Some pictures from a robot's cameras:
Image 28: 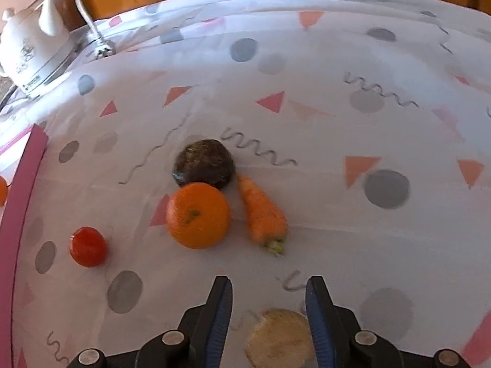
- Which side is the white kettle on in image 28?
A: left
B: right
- A
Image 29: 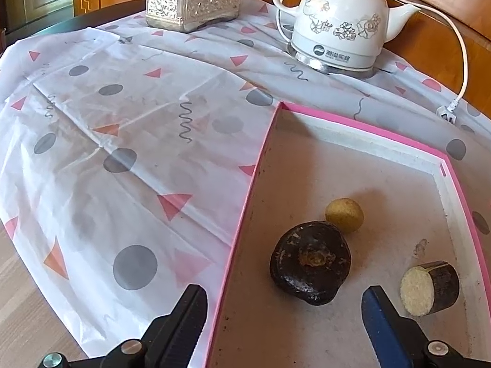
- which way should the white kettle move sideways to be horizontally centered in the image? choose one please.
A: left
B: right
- A
